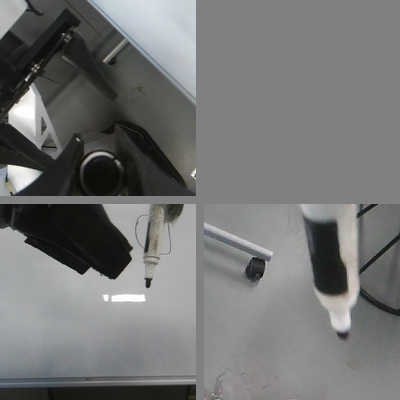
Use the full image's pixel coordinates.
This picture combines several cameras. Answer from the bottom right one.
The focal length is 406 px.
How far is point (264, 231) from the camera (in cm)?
126.5
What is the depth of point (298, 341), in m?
1.150
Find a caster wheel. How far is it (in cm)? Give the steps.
Pixel: (254, 270)
Edge pixels: (251, 281), (259, 258)
Apparent span = √((259 − 251)² + (281 − 258)²) = 24 px
Real span ≈ 7.5 cm
Depth = focal length × real span / apparent span = 406 × 7.5 / 24 = 126.9 cm
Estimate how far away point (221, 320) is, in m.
1.118
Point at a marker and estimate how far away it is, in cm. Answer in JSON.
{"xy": [328, 235], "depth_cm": 11.8}
